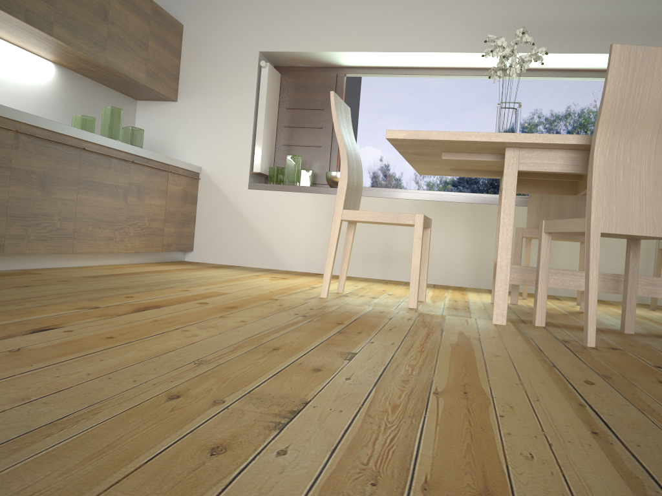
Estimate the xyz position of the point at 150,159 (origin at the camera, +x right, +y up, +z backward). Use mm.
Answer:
(-1276, 503, -4060)

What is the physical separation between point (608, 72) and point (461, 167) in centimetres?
115

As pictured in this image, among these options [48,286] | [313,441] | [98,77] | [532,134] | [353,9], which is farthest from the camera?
[353,9]

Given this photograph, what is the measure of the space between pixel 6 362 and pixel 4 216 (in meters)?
1.93

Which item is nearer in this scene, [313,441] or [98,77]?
[313,441]

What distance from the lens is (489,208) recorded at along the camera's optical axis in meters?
4.31

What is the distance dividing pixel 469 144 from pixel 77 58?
2.79 metres

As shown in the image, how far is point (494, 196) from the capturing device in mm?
4691

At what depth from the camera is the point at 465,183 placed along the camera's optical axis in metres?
4.77

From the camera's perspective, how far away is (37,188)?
299 cm

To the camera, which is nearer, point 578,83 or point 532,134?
point 532,134

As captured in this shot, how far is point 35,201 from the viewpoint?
2990 millimetres

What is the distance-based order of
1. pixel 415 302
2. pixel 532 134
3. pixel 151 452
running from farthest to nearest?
pixel 415 302 → pixel 532 134 → pixel 151 452

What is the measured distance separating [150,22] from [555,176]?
3.19 metres

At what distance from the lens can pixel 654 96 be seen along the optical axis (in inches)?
75.8

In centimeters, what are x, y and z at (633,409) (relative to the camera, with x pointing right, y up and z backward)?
(61, -36, -116)

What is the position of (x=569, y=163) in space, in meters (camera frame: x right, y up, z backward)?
(0.94, 0.27, -2.27)

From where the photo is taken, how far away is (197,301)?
2.28 m

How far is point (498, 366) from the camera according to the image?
148cm

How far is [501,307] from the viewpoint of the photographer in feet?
7.58

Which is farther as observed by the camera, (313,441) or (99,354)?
(99,354)

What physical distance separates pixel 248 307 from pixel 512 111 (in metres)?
1.55

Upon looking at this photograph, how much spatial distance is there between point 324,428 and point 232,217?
13.0 feet
